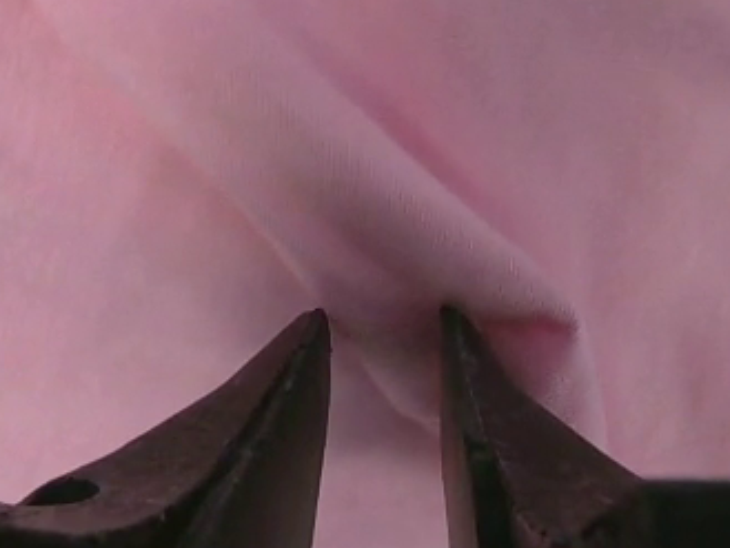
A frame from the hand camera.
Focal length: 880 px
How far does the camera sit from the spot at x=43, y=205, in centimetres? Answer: I'd estimate 13.2 cm.
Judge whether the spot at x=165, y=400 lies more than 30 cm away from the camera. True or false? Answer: false
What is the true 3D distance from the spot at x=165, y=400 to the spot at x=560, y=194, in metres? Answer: Looks like 0.079 m.
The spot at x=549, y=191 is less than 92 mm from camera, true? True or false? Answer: false
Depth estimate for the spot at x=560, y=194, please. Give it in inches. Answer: The spot at x=560, y=194 sits about 6.1 in away.
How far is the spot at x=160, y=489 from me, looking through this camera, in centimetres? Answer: Estimated at 7.8 cm.
